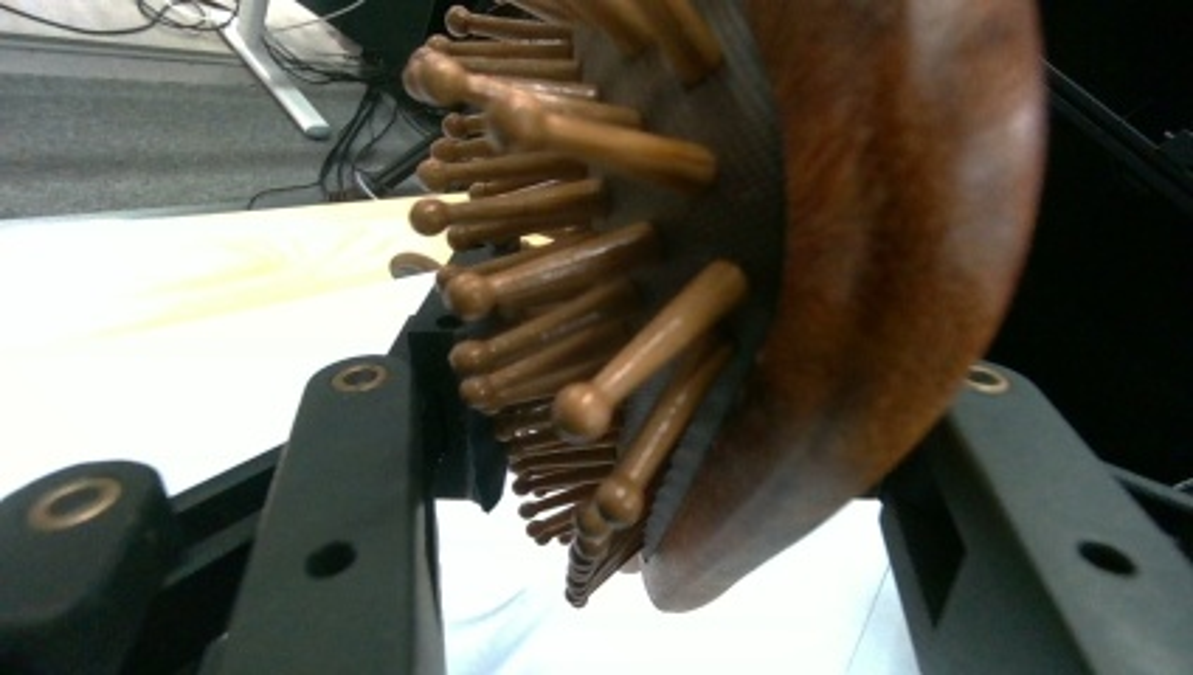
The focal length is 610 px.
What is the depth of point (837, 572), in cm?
46.8
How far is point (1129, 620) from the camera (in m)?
0.050
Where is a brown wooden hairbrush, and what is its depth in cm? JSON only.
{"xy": [769, 167], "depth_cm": 6.0}
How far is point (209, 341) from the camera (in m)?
0.322
